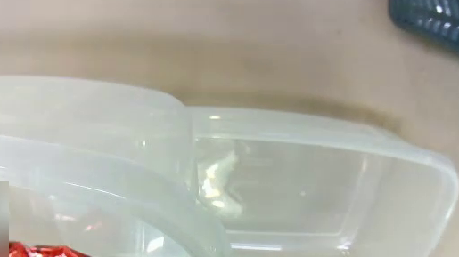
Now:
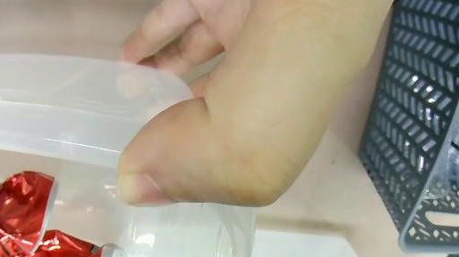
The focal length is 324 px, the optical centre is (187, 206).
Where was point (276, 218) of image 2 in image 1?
[303, 97]
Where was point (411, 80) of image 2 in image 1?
out of view
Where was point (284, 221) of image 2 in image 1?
[314, 103]
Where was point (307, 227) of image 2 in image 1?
[344, 114]
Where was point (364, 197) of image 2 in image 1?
[407, 75]
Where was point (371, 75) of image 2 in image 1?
out of view
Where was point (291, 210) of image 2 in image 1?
[321, 85]
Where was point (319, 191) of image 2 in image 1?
[351, 59]
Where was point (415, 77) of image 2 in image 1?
out of view
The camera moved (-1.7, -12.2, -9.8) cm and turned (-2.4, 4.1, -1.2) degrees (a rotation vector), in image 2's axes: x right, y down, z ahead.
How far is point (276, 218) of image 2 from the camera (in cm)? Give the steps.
Same point in image 1: (303, 97)
Lens distortion: too large to triangulate
Estimated depth ≈ 37.0 cm
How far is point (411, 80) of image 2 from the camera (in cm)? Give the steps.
Same point in image 1: out of view, so can't triangulate
Estimated depth ≈ 20.5 cm
